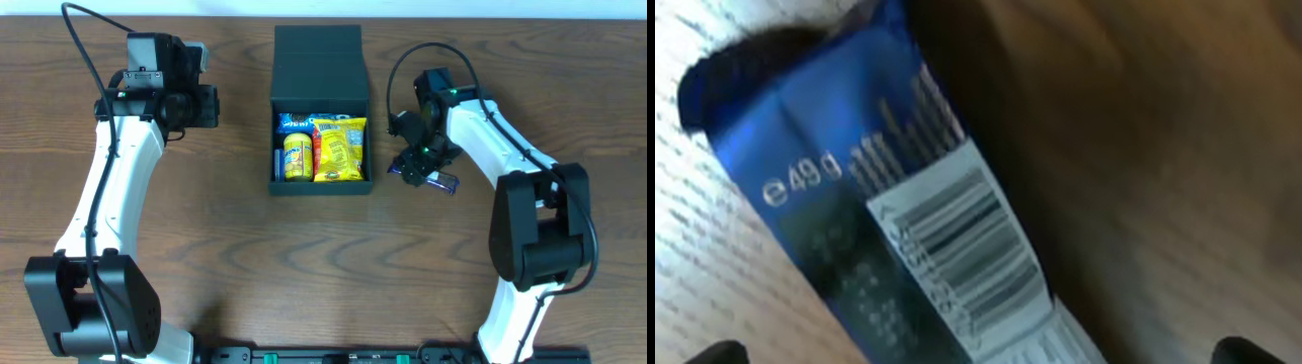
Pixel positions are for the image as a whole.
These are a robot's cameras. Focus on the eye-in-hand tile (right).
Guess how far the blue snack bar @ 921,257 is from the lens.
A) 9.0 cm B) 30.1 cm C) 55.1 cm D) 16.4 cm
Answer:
A
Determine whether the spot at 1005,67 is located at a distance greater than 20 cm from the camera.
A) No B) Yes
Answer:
A
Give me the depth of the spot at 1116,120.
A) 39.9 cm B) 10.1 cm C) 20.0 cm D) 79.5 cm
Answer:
B
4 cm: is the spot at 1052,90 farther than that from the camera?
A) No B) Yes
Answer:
B
